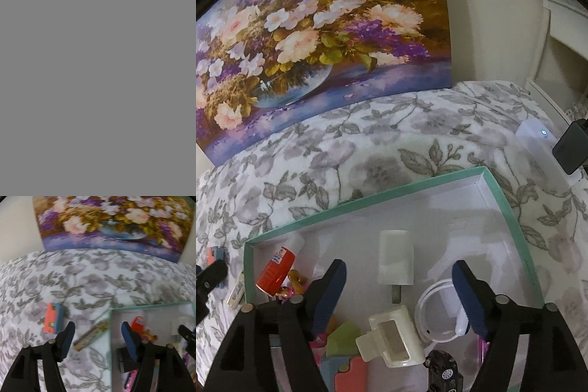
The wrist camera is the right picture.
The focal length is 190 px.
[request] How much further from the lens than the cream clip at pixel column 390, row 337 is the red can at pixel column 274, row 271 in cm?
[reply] The red can at pixel column 274, row 271 is 3.1cm farther back.
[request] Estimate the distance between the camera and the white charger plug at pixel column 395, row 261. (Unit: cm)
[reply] Depth: 13.0cm.
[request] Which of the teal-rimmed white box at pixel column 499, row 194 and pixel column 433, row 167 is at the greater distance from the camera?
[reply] I'd go with pixel column 433, row 167.
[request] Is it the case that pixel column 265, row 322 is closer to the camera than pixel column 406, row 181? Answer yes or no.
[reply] yes
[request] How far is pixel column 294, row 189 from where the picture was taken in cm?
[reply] Estimated at 23.1cm.
